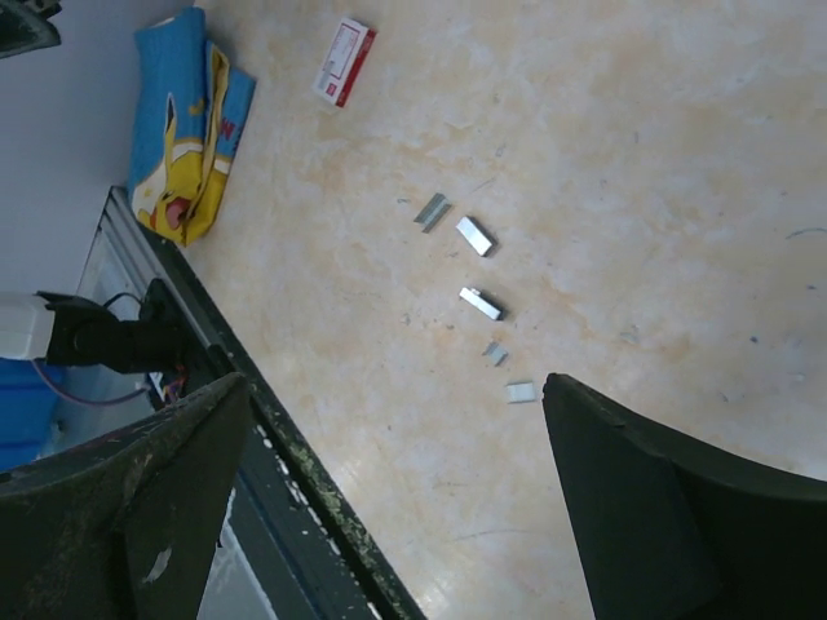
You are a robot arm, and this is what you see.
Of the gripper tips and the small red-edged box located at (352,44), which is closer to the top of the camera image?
The small red-edged box located at (352,44).
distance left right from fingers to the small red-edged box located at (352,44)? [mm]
Left by 48 millimeters.
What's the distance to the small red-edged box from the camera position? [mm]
About 431 millimeters.
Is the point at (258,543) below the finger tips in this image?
Yes.
